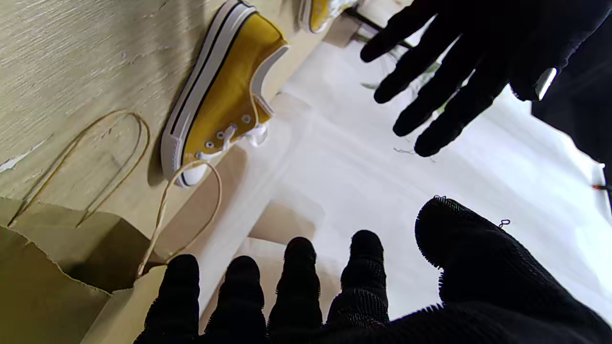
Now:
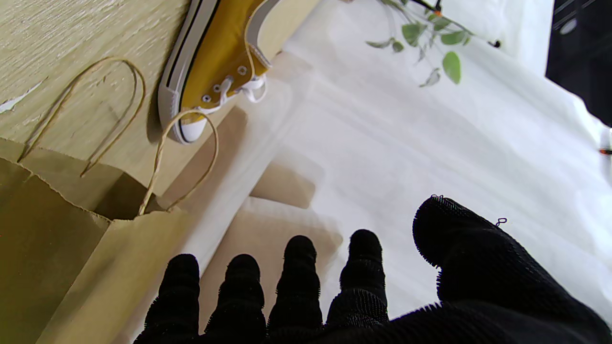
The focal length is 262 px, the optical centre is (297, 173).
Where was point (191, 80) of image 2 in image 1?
[196, 128]
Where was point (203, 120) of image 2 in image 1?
[205, 165]
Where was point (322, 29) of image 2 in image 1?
[319, 71]
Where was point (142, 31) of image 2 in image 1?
[150, 85]
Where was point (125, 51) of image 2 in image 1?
[132, 104]
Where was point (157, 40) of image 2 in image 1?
[164, 92]
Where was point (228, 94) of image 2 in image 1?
[231, 140]
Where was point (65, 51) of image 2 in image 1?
[73, 109]
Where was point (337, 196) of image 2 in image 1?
[337, 235]
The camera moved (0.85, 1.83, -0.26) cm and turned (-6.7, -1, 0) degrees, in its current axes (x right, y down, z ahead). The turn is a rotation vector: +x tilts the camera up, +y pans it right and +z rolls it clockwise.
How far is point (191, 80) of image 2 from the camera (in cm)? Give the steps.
Same point in image 1: (196, 128)
Lens distortion: small
With the camera's turn undone = (196, 128) rotated by (6.7, 1, 0) degrees = (199, 96)
Shift in y = 96 - 80 = 16 px
Pixels from centre = 96 - 173 = -77 px
Depth = (focal length * move down - pixels from centre * move ahead) / shift = (262 * 1.83 - (-77) * (-0.26)) / 16 = (479.46 - 20.02) / 16 = 459.44 / 16 = 28.7 cm
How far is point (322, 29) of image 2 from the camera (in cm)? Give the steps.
Same point in image 1: (319, 71)
Lens distortion: small
With the camera's turn undone = (319, 71) rotated by (6.7, 1, 0) degrees = (325, 34)
Shift in y = 34 - 29 = 5 px, too small to triangulate
Depth by eye ≈ 78.3 cm
